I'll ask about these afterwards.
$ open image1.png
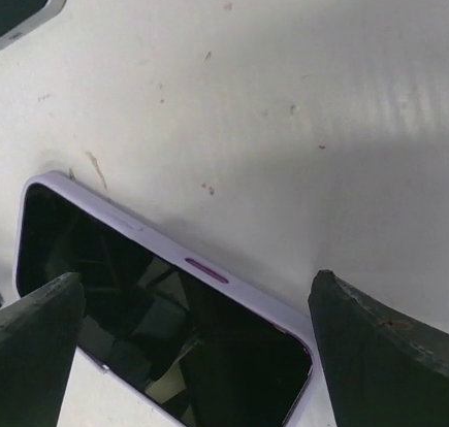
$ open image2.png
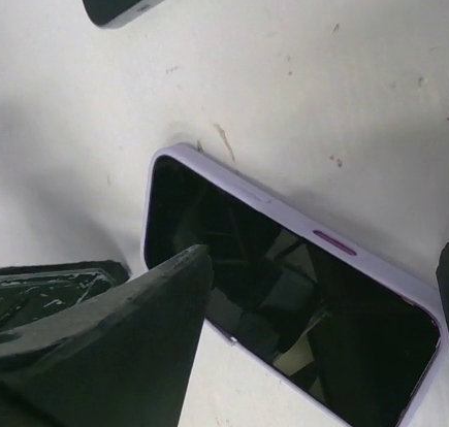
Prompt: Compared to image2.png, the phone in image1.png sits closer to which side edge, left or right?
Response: Left.

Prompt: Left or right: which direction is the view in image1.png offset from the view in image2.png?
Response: Right.

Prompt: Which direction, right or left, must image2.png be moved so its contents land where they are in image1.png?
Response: Left.

